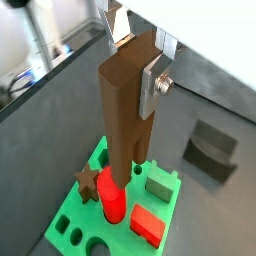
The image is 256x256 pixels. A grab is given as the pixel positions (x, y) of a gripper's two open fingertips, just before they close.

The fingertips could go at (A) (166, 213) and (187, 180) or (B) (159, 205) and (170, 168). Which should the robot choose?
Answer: B

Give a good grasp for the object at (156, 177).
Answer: [[153, 203], [170, 168]]

